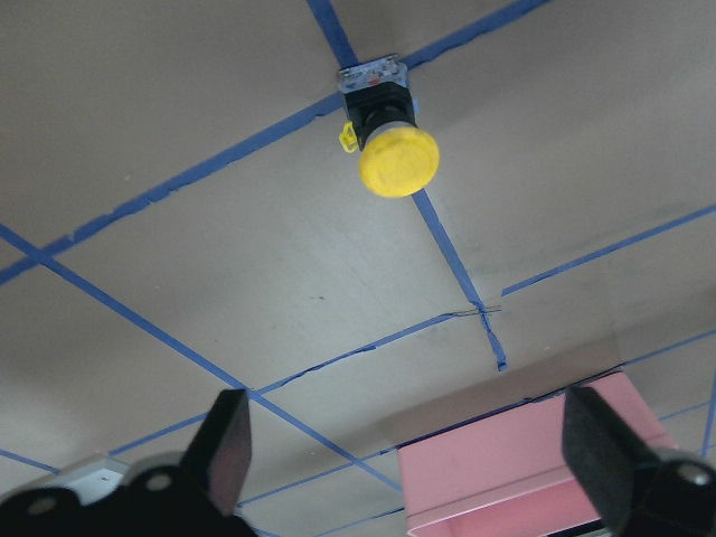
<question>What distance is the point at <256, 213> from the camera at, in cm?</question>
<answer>I'd say 33.9 cm.</answer>
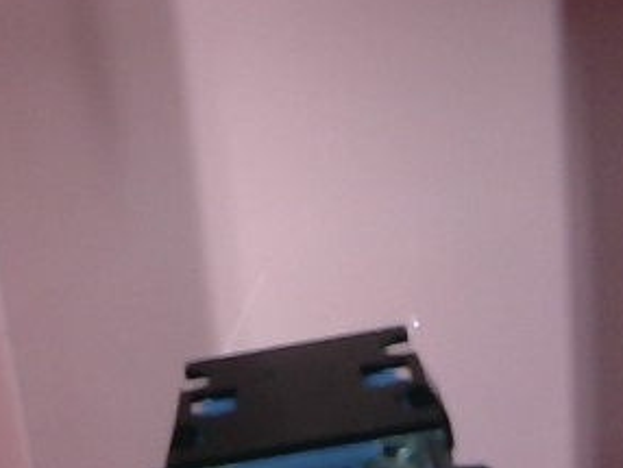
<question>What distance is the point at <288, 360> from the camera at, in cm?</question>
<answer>I'd say 14.0 cm.</answer>
